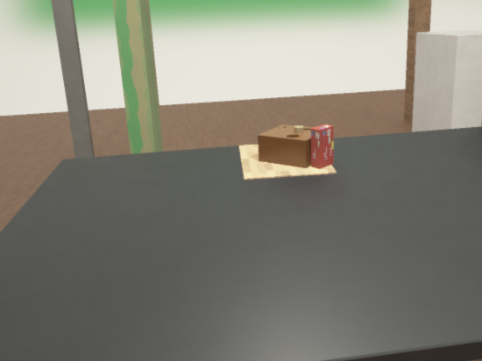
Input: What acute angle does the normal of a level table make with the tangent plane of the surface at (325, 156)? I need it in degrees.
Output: 0
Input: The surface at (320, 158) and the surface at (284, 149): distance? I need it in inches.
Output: 3.5
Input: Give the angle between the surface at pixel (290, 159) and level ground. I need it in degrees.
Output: 90
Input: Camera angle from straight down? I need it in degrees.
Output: 71
